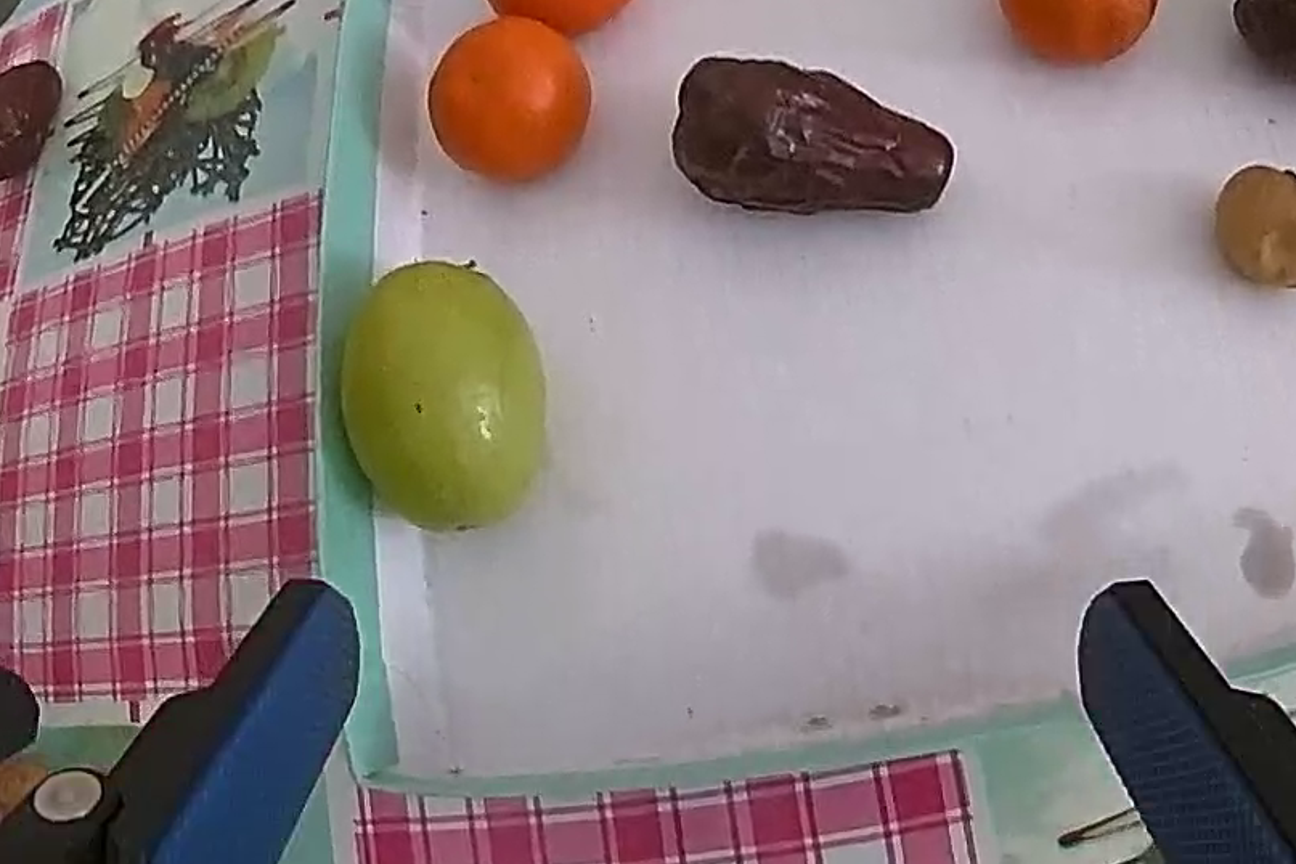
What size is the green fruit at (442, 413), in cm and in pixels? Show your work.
Physical size ≈ 4.6 cm
Endpoints: (442, 262), (442, 529)
Apparent size = 529 - 262 = 267 px
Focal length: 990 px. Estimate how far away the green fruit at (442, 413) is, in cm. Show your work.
Distance from the camera = focal length × physical size / apparent size = 990 × 4.6 / 267 = 17.1 cm
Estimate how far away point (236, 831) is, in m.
0.074
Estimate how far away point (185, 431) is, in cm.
20.5
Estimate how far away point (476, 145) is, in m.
0.189
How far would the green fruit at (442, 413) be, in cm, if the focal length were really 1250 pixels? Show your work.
Distance from the camera = focal length × physical size / apparent size = 1250 × 4.6 / 267 = 21.5 cm
